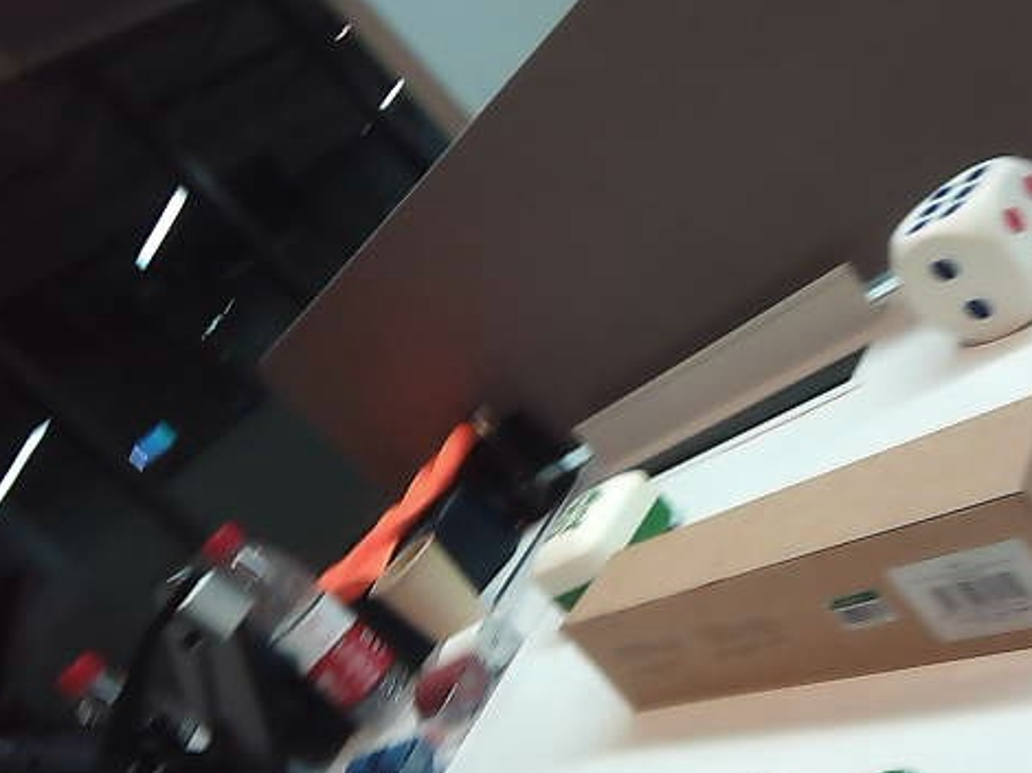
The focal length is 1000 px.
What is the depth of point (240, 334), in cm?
377.2
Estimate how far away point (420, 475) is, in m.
1.171
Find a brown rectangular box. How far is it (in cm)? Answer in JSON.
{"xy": [995, 534], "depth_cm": 35.7}
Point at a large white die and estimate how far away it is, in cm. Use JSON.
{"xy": [989, 251], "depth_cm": 57.3}
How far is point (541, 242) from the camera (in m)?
0.951
